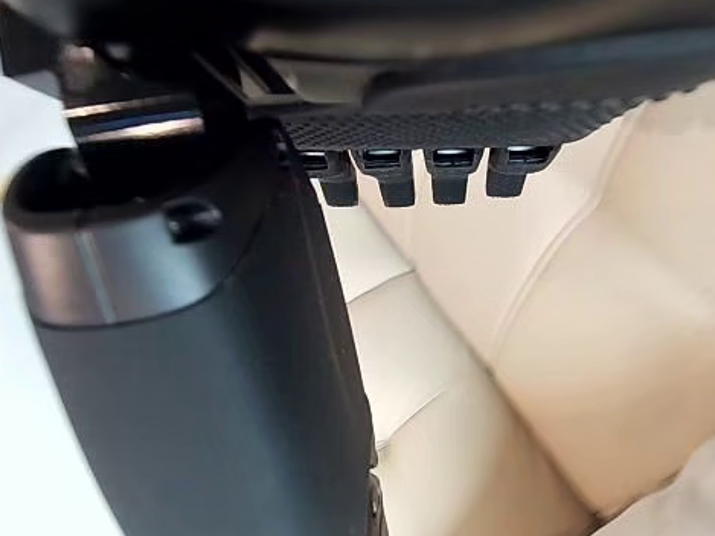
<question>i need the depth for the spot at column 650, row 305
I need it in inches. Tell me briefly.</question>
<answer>Along the camera's viewing axis, the spot at column 650, row 305 is 16.4in out.</answer>
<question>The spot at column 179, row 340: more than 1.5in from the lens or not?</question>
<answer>yep</answer>
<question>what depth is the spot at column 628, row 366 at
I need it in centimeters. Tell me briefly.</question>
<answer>The distance from the camera to the spot at column 628, row 366 is 41.6cm.</answer>
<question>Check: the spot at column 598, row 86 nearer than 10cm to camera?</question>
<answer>yep</answer>
